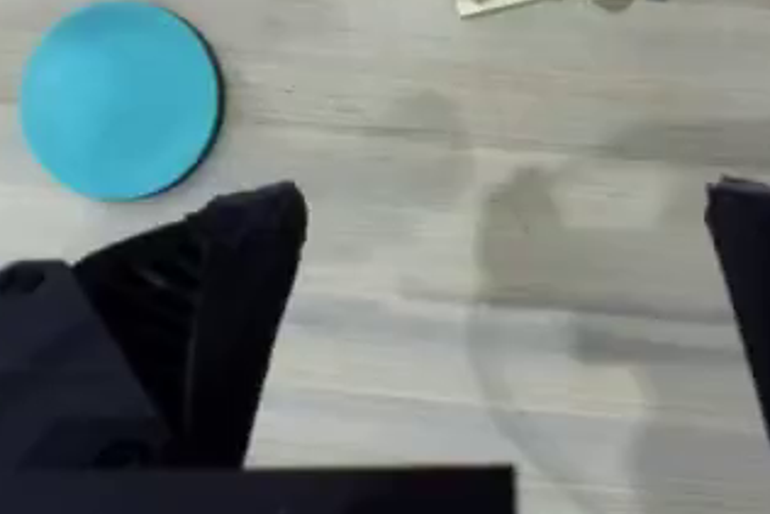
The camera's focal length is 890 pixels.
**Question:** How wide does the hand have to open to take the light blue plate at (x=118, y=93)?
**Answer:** ~11.7cm.

